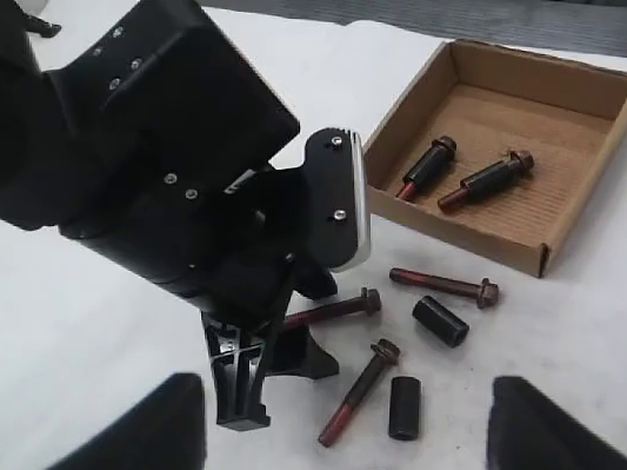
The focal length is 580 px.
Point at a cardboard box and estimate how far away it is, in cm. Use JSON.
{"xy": [528, 131], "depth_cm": 44.3}
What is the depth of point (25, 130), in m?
0.194
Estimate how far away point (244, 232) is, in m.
0.260
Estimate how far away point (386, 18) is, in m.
0.564
